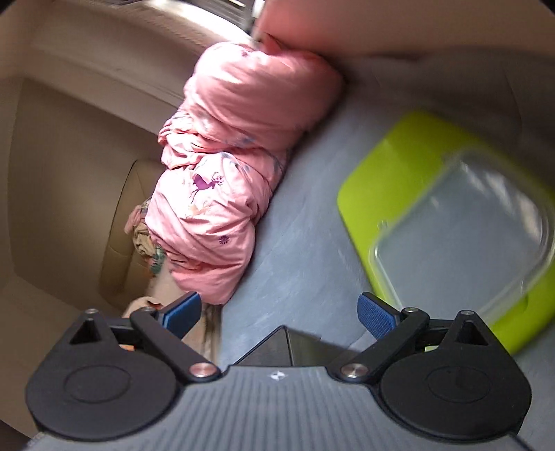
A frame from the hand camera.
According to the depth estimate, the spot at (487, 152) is two hundred eighteen millimetres from the camera.
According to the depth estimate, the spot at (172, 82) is one thousand two hundred five millimetres from the camera.
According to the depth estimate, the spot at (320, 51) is five hundred fifty-three millimetres from the camera.
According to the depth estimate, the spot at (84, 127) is one thousand four hundred thirty millimetres from the camera.
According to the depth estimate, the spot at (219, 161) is six hundred fifty-eight millimetres from the camera.
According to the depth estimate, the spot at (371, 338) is two hundred ninety-nine millimetres from the camera.
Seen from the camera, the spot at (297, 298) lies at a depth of four hundred seventy-one millimetres.
